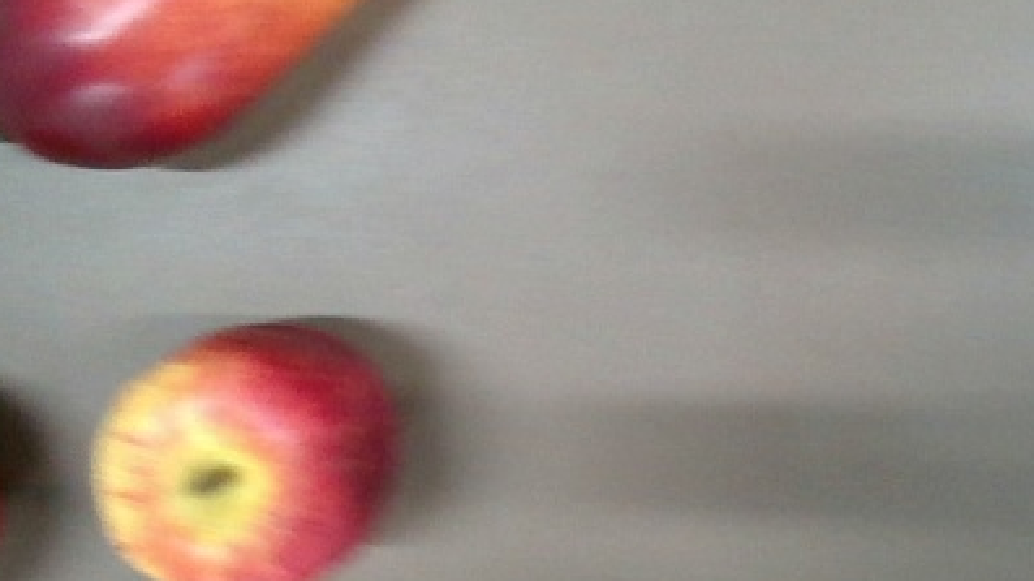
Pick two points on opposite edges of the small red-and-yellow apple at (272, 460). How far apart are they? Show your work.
Real span ≈ 7.3 cm
Opposite edges: (91, 473), (395, 452)
Span in pixels = sqrt((395 - 91)^2 + (473 - 452)^2) = 305 px
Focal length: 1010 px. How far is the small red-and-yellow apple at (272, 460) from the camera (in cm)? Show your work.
Depth = focal length * real span / span in pixels = 1010 * 7.3 / 305 = 24.2 cm
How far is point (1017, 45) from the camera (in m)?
0.293
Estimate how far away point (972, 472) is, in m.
0.304
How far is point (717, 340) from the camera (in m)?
0.301
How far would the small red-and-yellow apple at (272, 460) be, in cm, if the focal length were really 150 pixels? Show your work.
Depth = focal length * real span / span in pixels = 150 * 7.3 / 305 = 3.6 cm
